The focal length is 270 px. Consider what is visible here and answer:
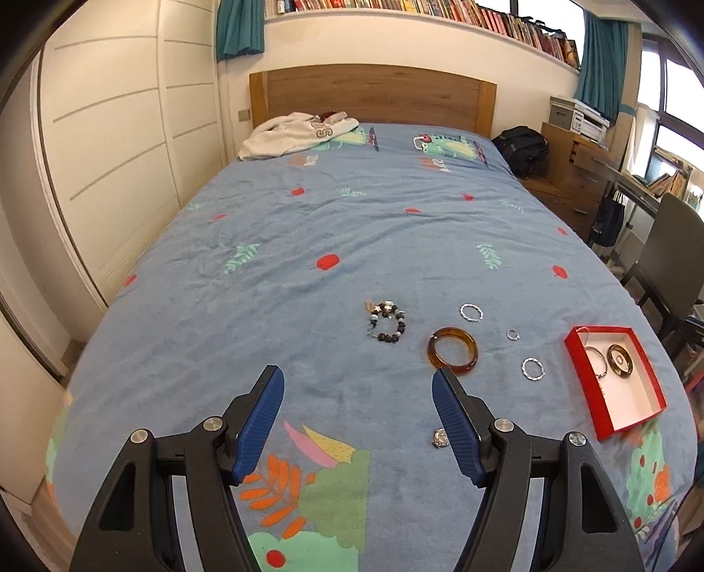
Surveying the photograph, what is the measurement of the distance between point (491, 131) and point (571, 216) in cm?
82.9

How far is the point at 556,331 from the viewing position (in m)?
0.39

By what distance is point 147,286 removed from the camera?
0.47m

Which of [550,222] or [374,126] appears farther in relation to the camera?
[374,126]

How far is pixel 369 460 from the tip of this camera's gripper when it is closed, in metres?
0.20

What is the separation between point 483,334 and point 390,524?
0.991ft

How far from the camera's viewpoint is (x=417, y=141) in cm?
116.2

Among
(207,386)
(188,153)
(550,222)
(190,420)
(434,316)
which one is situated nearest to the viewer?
(190,420)

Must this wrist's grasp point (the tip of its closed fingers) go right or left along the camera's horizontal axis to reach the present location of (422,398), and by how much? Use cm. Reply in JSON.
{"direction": "right", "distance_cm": 8.2}

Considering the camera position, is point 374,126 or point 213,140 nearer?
point 374,126

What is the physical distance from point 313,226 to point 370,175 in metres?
0.40

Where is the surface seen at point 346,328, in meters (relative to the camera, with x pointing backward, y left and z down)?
(-0.397, 0.016, 0.041)

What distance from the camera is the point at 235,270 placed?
0.49m

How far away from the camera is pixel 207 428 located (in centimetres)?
6.9

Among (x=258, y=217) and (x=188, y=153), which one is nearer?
(x=258, y=217)

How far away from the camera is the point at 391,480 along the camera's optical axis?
25.0 centimetres

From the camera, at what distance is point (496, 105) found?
1292 mm

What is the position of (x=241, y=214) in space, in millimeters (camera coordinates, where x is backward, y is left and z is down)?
(-665, 316, -234)

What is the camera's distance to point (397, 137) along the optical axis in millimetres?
1174

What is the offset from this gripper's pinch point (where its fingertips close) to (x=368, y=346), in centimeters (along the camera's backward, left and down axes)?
(-24.5, -1.5, 3.0)

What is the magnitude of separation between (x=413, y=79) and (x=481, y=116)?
50.4 centimetres

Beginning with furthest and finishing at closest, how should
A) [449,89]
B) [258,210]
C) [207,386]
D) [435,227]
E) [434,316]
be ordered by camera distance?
[449,89]
[258,210]
[435,227]
[434,316]
[207,386]

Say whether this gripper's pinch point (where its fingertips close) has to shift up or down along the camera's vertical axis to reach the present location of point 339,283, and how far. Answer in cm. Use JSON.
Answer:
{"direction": "up", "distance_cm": 6.4}

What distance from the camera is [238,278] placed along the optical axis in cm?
47.5

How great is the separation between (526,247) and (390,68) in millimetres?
1401

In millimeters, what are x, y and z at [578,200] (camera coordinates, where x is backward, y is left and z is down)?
(-1325, -1539, -697)

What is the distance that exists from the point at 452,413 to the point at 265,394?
2.69 inches
